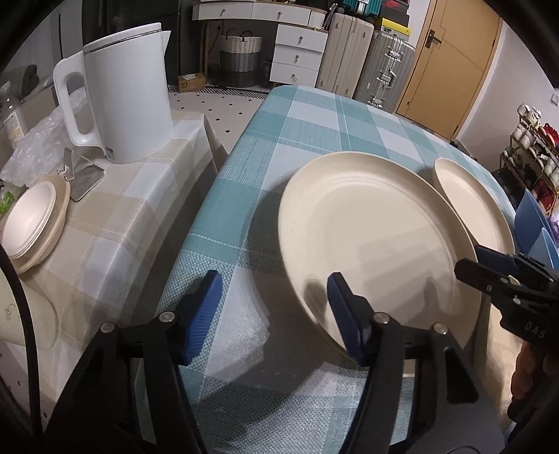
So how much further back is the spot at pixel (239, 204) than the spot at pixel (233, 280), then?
Roughly 4.3 cm.

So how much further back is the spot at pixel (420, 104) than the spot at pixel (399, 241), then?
Roughly 177.3 cm.

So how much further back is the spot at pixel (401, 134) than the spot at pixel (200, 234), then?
Roughly 20.5 cm.

